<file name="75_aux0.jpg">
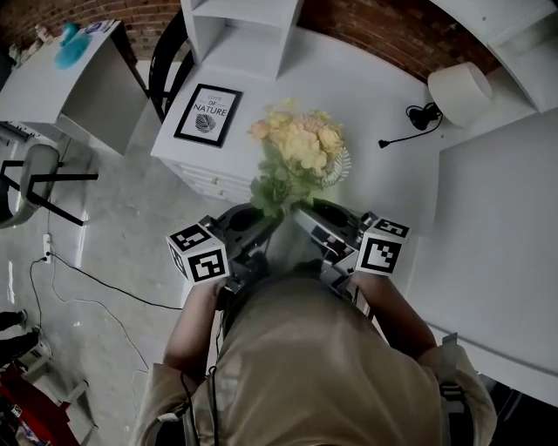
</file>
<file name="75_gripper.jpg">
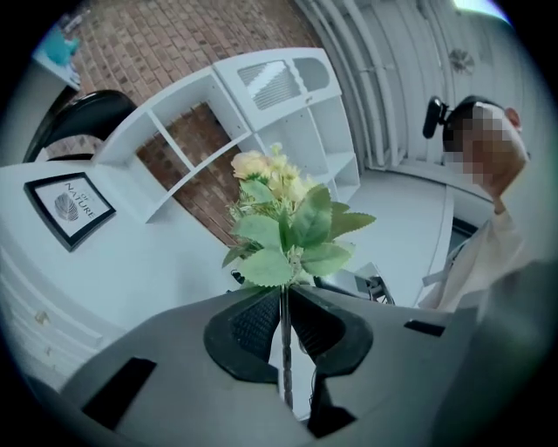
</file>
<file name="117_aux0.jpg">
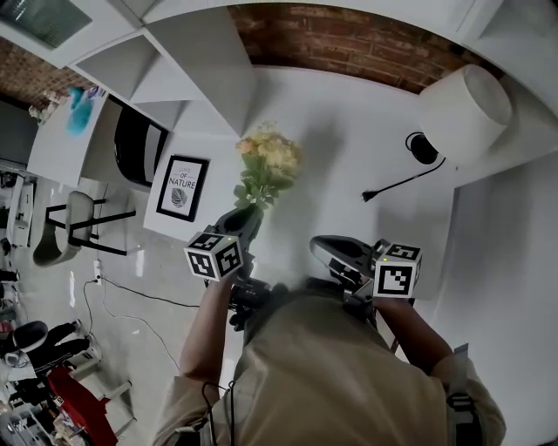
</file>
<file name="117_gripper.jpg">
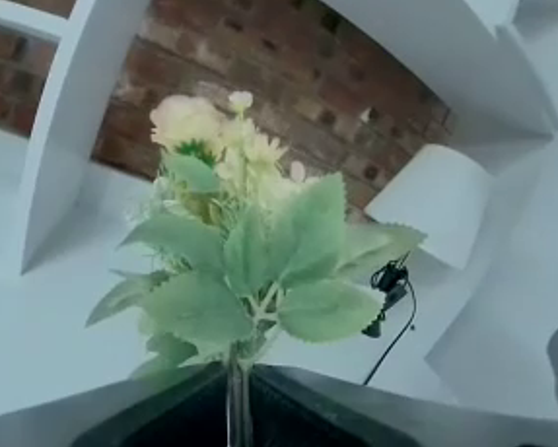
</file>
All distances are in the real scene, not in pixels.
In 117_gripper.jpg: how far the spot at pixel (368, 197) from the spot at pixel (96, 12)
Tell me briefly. About 657 mm apart.
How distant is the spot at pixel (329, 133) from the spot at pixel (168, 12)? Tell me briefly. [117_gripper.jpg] Close to 392 mm.
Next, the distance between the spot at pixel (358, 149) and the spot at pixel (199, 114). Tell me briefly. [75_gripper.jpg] About 1665 mm, straight-line.
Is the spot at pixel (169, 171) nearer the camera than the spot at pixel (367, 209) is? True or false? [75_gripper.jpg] True.
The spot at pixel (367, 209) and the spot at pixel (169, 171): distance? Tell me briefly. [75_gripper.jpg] Estimated: 1575 mm.
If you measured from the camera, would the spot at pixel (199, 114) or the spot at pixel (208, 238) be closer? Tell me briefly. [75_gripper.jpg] Looks like the spot at pixel (199, 114).
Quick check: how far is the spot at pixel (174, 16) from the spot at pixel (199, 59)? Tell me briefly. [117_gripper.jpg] Around 88 mm.
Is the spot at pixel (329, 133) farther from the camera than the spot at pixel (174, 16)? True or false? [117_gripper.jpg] True.
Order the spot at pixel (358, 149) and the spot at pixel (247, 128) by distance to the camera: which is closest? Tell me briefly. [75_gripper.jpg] The spot at pixel (247, 128) is closer to the camera.
